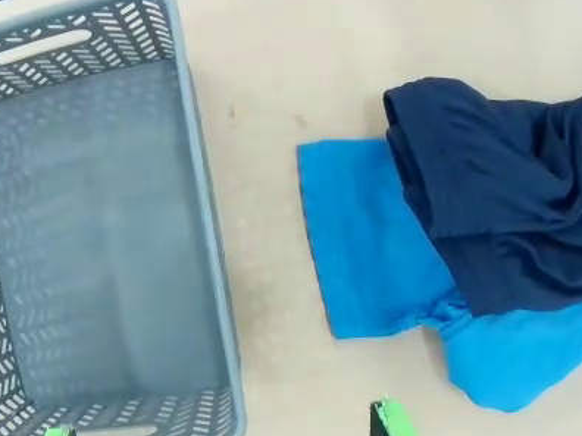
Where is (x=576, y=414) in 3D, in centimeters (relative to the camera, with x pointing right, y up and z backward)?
(28.5, -18.3, -44.3)

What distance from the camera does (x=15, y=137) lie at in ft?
1.39

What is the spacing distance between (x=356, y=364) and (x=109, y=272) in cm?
22.3

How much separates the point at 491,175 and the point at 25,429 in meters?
0.40

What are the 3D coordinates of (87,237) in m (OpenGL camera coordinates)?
(-0.171, -0.014, -0.425)

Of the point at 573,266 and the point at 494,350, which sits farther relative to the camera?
the point at 494,350

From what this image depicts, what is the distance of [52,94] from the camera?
1.396 ft

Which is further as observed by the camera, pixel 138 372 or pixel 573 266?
pixel 138 372

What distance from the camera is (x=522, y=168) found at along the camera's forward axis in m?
0.34

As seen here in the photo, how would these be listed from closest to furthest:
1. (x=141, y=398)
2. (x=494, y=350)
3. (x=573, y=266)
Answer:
(x=573, y=266)
(x=494, y=350)
(x=141, y=398)

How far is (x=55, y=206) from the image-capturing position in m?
0.42

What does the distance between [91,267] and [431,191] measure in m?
0.28

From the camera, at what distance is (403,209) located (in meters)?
0.42

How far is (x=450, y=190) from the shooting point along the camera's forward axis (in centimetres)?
33.3

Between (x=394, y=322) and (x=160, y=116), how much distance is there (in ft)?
0.84

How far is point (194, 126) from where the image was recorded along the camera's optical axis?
0.31 meters

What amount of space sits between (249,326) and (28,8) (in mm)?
359

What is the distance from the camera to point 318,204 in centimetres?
42.8

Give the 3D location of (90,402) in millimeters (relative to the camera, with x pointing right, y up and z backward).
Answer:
(-172, -159, -416)

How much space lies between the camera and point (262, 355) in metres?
0.43

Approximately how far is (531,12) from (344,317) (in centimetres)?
33.5

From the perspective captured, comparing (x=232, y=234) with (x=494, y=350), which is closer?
(x=494, y=350)

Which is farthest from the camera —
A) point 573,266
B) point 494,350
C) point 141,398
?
point 141,398
